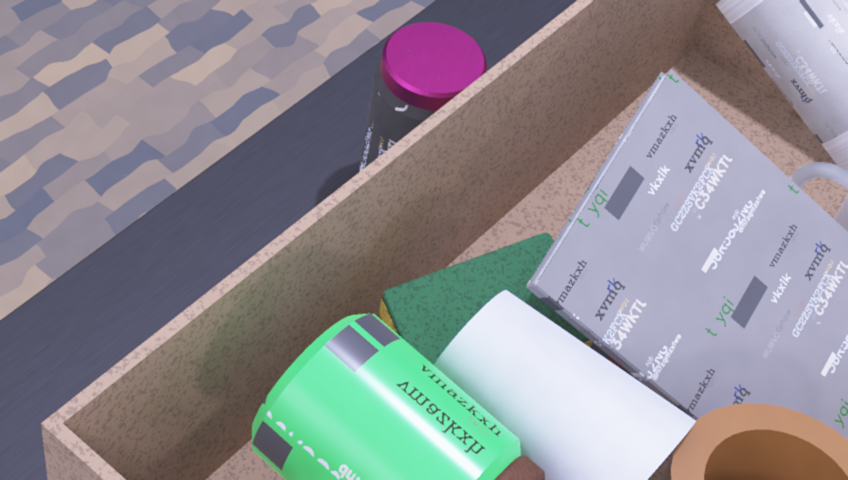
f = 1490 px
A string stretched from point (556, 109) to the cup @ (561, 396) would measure 10.6 in.
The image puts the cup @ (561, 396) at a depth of 27.5 in.
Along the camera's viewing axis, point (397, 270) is 33.9 in out.
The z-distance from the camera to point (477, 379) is 27.9 in.
